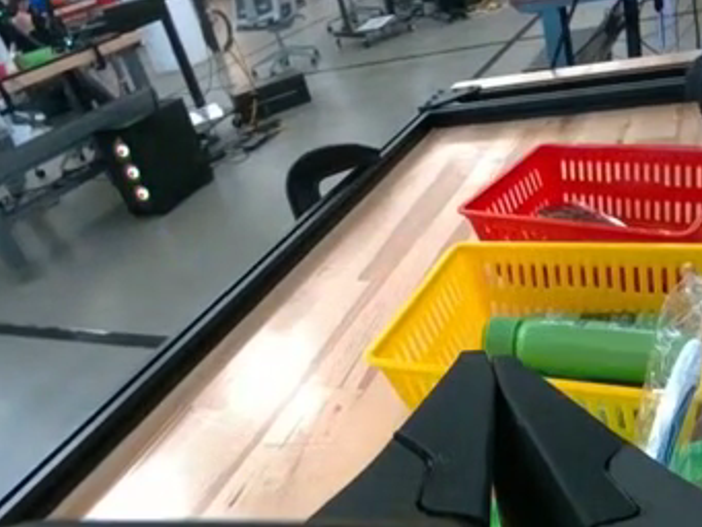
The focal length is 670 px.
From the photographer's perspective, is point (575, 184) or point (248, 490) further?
point (575, 184)

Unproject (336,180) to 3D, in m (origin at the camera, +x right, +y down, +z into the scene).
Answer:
(-0.015, -0.101, 0.821)

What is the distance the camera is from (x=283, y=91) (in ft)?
13.149

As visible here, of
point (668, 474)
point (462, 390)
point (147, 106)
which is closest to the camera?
point (668, 474)

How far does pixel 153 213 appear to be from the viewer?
3.409 m

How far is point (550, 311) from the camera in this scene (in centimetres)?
42.3

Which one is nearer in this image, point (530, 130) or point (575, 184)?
point (575, 184)

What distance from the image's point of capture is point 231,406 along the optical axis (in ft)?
1.576

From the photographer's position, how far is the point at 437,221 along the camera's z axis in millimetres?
665

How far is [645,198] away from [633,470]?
0.493 meters

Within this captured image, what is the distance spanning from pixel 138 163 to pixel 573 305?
3147 millimetres

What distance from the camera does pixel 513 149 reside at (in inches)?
31.08

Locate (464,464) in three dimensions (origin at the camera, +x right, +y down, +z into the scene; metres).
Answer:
(0.012, 0.021, 0.067)

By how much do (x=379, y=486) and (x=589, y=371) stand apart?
0.296 m

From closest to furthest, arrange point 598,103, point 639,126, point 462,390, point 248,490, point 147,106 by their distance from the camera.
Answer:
point 462,390 → point 248,490 → point 639,126 → point 598,103 → point 147,106

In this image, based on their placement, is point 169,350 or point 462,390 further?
point 169,350

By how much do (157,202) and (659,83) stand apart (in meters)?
2.927

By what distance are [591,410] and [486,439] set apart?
0.857ft

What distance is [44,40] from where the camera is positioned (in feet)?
9.496

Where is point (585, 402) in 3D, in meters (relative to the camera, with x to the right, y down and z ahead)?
(0.113, 0.067, 0.308)

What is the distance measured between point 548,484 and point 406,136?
2.772 feet

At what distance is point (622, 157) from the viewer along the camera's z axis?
0.511m

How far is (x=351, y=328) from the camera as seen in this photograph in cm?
52.8
